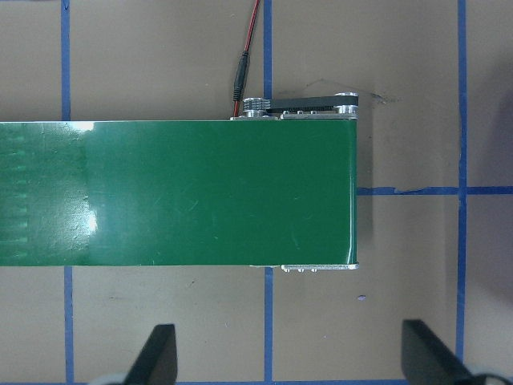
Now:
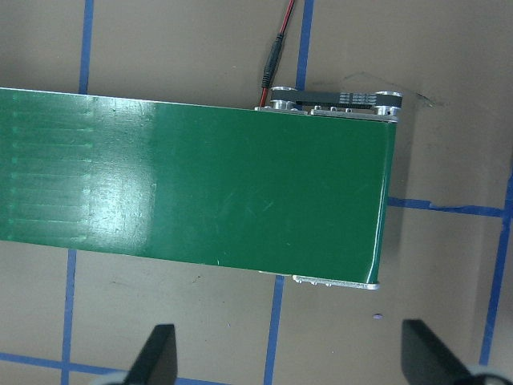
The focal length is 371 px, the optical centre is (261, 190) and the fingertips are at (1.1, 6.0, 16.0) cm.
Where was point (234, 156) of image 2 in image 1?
[214, 163]
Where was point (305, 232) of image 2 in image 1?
[286, 224]
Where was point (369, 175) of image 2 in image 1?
[338, 168]
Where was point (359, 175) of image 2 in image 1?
[329, 168]
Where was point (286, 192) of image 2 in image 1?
[264, 190]
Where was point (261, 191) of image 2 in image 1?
[239, 192]
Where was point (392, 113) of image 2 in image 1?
[351, 111]
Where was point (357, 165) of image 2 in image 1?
[326, 160]
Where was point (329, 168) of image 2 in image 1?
[301, 165]
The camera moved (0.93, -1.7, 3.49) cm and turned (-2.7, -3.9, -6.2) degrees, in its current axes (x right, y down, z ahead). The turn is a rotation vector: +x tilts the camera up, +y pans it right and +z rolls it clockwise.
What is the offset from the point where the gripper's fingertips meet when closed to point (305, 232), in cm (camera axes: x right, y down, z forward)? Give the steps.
Same point in image 1: (286, 224)
Lens distortion: small
Corrected for the turn = (286, 224) rotated by (2.7, 3.9, 6.2) degrees = (308, 211)
Shift in y = 211 − 232 = -21 px
Pixels from centre = 211 − 190 = 21 px
Depth = (focal length × move down − pixels from centre × move ahead) / shift = (371 × (-1.7) − 21 × 3.49) / (-21) = (-630.7 − 73.29) / (-21) = -703.99 / (-21) = 33.5 cm
Right of the camera = (x − centre x) × depth / focal length = (305 − 261) × 33.5 / 371 = 4.0 cm
Down from the camera = (y − centre y) × depth / focal length = (232 − 190) × 33.5 / 371 = 3.8 cm
From the fingertips = (right, down, depth) − fingertips = (4.0, 3.8, 33.5) − (1.1, 6.0, 16.0) = (2.9, -2.2, 17.5) cm
Between the fingers? no
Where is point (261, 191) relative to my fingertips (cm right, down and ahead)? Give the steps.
Same point in image 1: (239, 192)
Lens distortion: small
Corrected for the turn = (239, 192) rotated by (2.7, 3.9, 6.2) degrees = (265, 174)
Shift in y = 174 − 191 = -17 px
Pixels from centre = 174 − 190 = -16 px
Depth = (focal length × move down − pixels from centre × move ahead) / shift = (371 × (-1.7) − (-16) × 3.49) / (-17) = (-630.7 − (-55.84)) / (-17) = -574.86 / (-17) = 33.8 cm
Right of the camera = (x − centre x) × depth / focal length = (261 − 261) × 33.8 / 371 = 0.0 cm
Down from the camera = (y − centre y) × depth / focal length = (191 − 190) × 33.8 / 371 = 0.1 cm
From the fingertips = (right, down, depth) − fingertips = (0.0, 0.1, 33.8) − (1.1, 6.0, 16.0) = (-1.1, -5.9, 17.8) cm
Between the fingers? no
